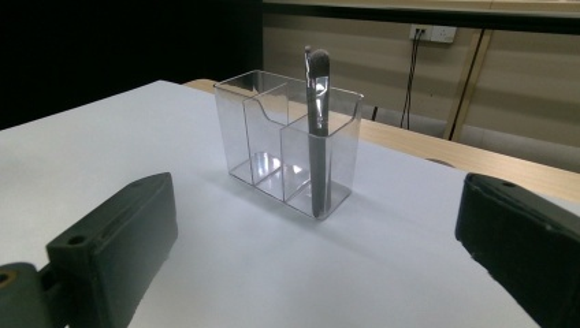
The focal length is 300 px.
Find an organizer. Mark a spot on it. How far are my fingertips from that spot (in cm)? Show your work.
Where the fingertips would meet: pixel (312, 180), depth ≈ 11.2 cm
Organizer: pixel (264, 152), depth ≈ 26.6 cm
Forward = object depth − fingertip depth = 26.6 − 11.2 = 15.4 cm
Right of the fingertips ≈ -3.1 cm
Down from the fingertips ≈ -1.6 cm
Distance = √(forward² + right² + down²) = √(15.4² + (-3.1)² + (-1.6)²) = 15.8 cm
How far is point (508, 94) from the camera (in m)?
1.175
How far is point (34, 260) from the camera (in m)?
0.237
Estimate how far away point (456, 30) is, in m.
1.162
